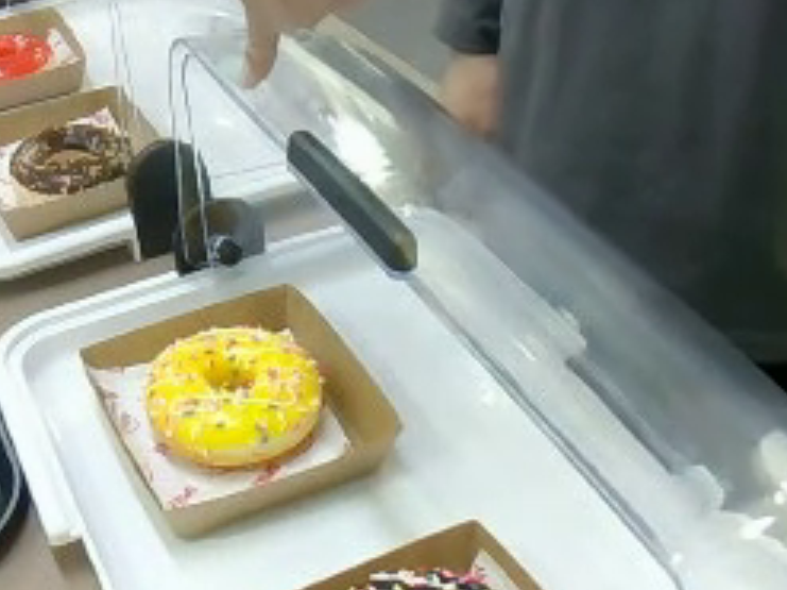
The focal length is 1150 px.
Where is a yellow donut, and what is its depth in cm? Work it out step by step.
Position in the image: (237, 393)
Endpoints: (148, 398), (320, 398)
Span in pixels = 320 − 148 = 172 px
Real span ≈ 8.8 cm
Distance from the camera = focal length × real span ÷ span in pixels = 1150 × 8.8 ÷ 172 = 58.8 cm
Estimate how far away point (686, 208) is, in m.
0.639
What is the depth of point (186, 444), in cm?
57.1
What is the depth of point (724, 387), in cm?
37.1
